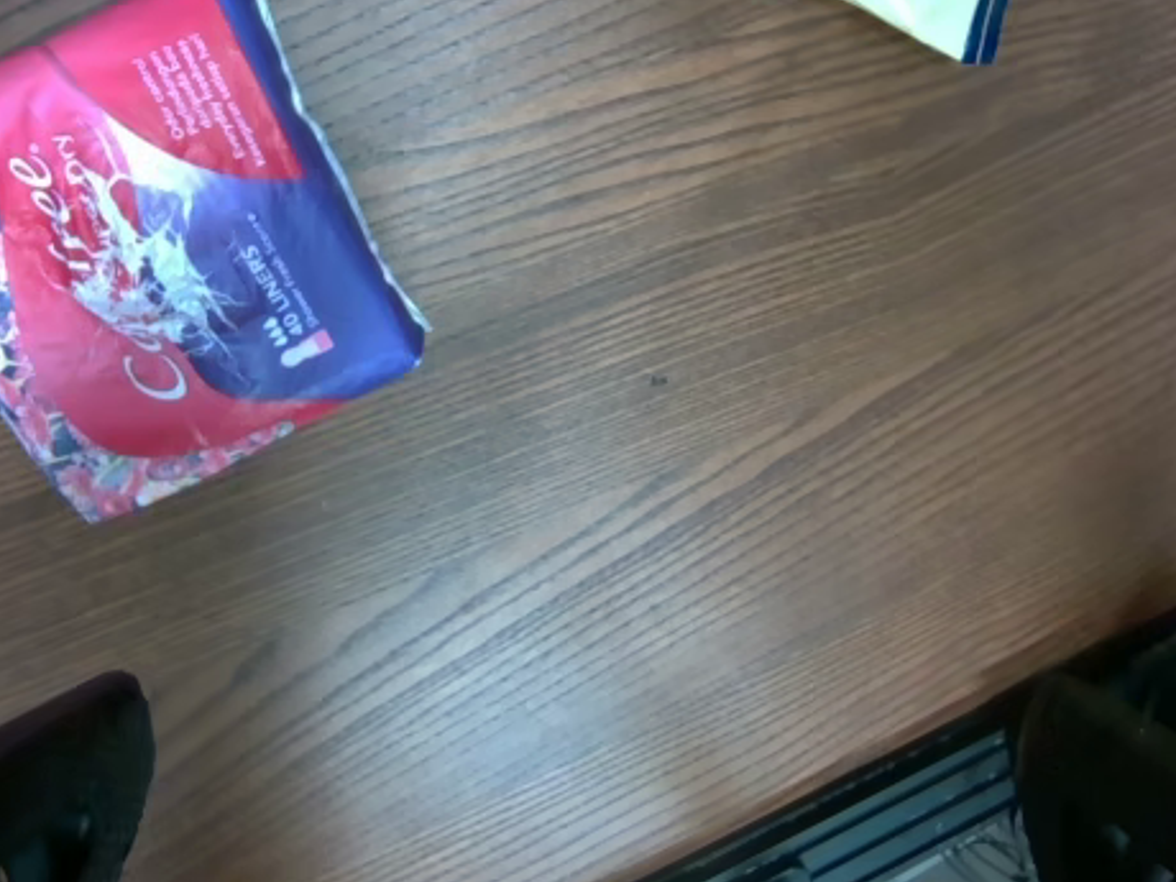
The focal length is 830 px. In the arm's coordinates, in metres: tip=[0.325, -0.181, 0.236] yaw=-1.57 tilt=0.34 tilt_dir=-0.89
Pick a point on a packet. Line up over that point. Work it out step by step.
Packet: at (103, 203)
Where the gripper would land: (401, 365)
Offset right in the image ≈ -0.085 m
Offset up in the image ≈ 0.059 m
Image right, in the arm's axes = (cos(yaw), sin(yaw)) = (cos(-1.57), sin(-1.57)) = (0.001, -1.000)
Image up, in the arm's axes = (-sin(yaw), cos(yaw)) = (1.000, 0.001)
Move = offset right × image right + offset up × image up = -0.085 × (0.001, -1.000) + 0.059 × (1.000, 0.001) = (0.059, 0.085) m
New position = tip + move = (0.325, -0.181) + (0.059, 0.085) = (0.384, -0.096) m
Length of the move = √(0.059² + 0.085²) = 0.103 m
Lined up already (within 0.02 m)? 0.103 ≥ 0.02, so no
